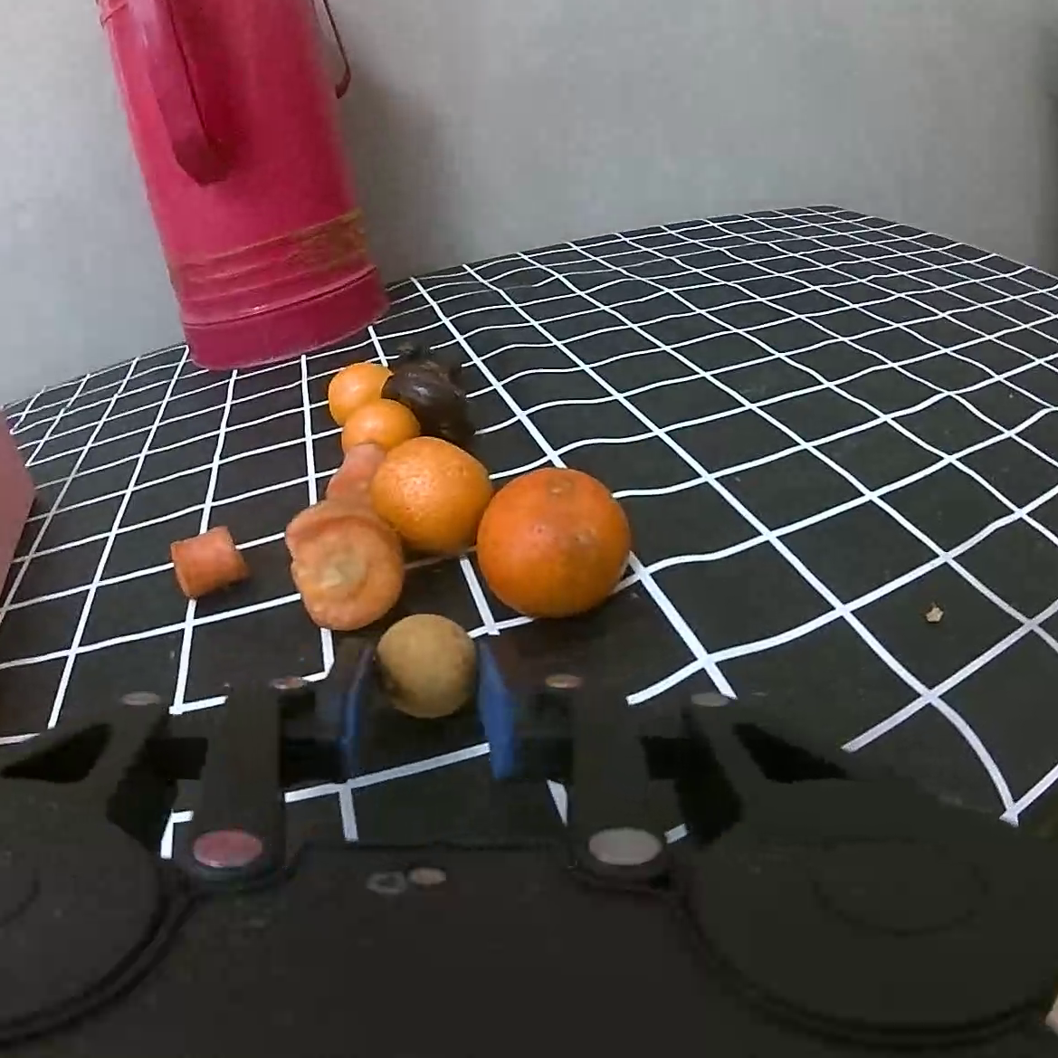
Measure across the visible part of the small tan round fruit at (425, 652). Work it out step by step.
True size: about 2.4 cm
Opposite edges: (425, 614), (425, 719)
Size in the image = 719 - 614 = 105 px
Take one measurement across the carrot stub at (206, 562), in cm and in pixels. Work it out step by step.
True size: about 2.0 cm
Opposite edges: (196, 536), (218, 590)
Size in the image = sqrt((218 - 196)^2 + (590 - 536)^2) = 58 px
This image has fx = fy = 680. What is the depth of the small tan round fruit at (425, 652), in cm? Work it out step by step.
Distance = focal length * true size / size in the image = 680 * 2.4 / 105 = 15.5 cm
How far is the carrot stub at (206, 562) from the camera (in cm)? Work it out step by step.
Distance = focal length * true size / size in the image = 680 * 2.0 / 58 = 23.4 cm
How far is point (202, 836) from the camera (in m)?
0.061
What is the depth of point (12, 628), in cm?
22.4
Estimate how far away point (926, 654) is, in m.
0.135
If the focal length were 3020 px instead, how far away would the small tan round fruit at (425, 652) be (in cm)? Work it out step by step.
Distance = focal length * true size / size in the image = 3020 * 2.4 / 105 = 69.0 cm
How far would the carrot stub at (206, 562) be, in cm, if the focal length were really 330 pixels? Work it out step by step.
Distance = focal length * true size / size in the image = 330 * 2.0 / 58 = 11.4 cm
